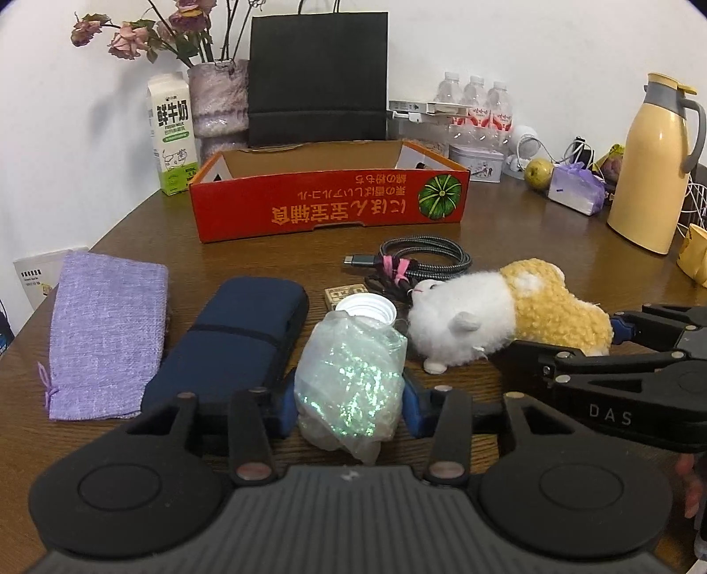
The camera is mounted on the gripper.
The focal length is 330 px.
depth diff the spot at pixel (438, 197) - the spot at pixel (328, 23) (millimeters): -62
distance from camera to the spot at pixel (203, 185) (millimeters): 308
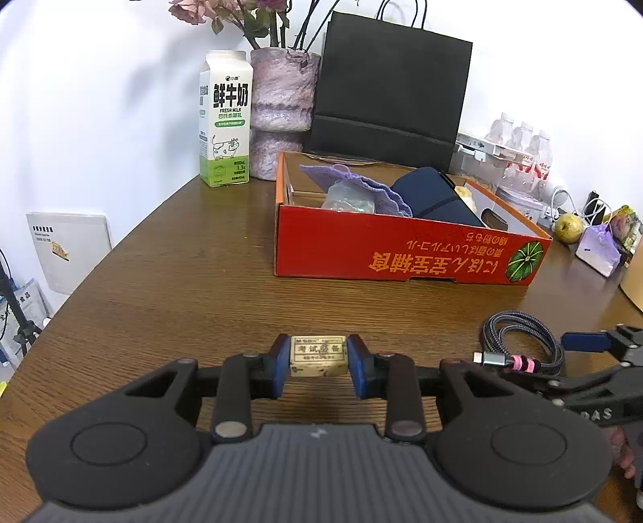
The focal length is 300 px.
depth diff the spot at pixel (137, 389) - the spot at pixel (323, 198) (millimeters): -392
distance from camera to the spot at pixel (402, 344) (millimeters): 223
